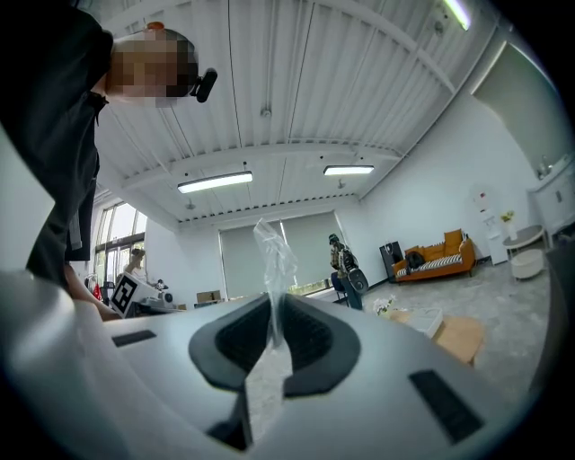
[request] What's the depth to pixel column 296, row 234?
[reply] approximately 395.0 cm
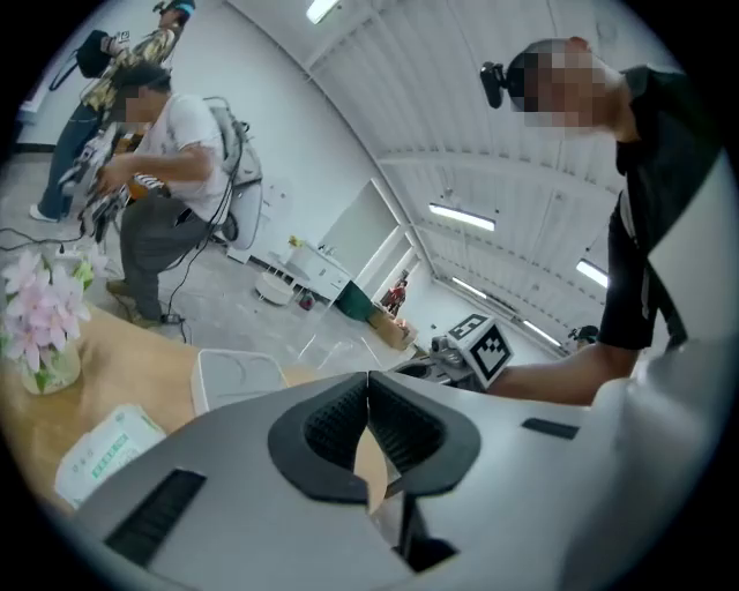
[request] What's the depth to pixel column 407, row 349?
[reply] approximately 488.2 cm
